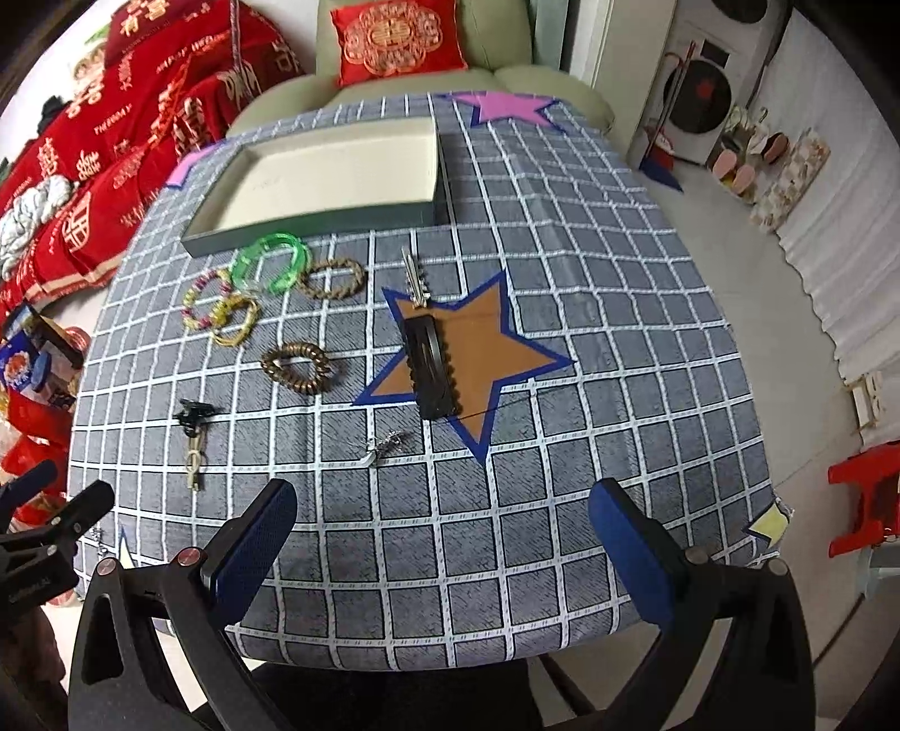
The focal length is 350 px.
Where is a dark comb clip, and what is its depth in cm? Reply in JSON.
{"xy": [429, 371], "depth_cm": 25.2}
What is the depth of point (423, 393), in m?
0.25
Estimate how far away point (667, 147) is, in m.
1.03
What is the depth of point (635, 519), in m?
0.08
